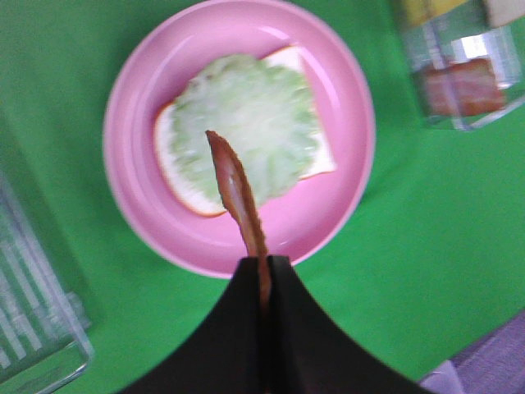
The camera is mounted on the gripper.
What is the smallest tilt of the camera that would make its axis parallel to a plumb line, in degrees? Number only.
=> 19
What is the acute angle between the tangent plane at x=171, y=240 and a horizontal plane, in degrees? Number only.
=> 57
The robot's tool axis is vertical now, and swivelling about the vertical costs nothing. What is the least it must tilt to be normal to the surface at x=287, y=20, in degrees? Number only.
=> 63
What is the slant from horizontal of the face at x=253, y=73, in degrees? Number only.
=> 4
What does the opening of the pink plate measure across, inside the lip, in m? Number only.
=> 0.201
